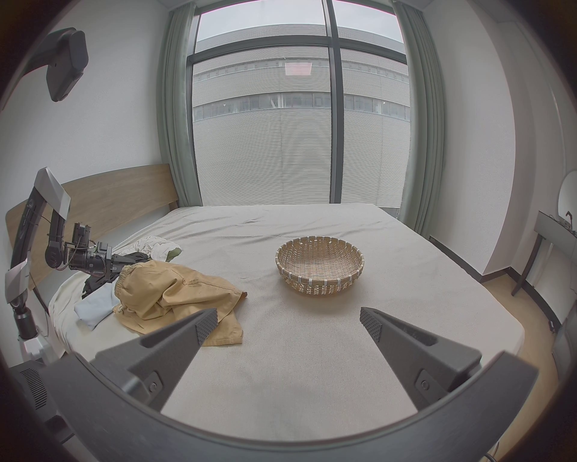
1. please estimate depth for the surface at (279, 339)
30.3 centimetres
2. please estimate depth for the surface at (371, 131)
113.7 centimetres
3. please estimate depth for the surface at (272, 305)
39.1 centimetres
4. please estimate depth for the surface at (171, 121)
104.9 centimetres
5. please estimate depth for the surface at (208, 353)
26.3 centimetres
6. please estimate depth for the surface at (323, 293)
38.8 centimetres
